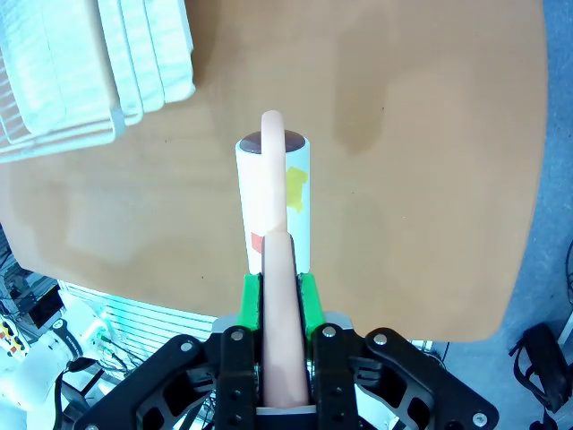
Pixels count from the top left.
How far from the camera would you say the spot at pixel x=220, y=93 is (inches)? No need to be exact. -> Looks like 14 in.
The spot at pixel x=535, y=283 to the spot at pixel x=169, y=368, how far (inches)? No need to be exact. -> About 63 in apart.
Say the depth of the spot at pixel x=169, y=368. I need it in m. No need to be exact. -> The depth is 0.09 m.
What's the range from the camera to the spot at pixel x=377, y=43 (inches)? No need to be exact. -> That's 12 in.
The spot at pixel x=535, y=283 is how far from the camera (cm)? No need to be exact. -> Depth: 115 cm.
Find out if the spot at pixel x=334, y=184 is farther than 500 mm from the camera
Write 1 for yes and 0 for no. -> 0
